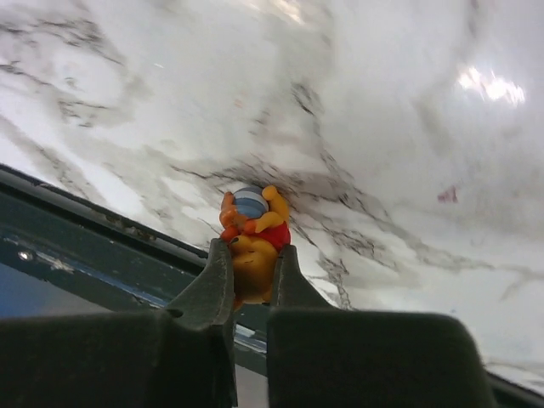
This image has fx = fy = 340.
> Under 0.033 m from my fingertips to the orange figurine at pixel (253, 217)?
Yes
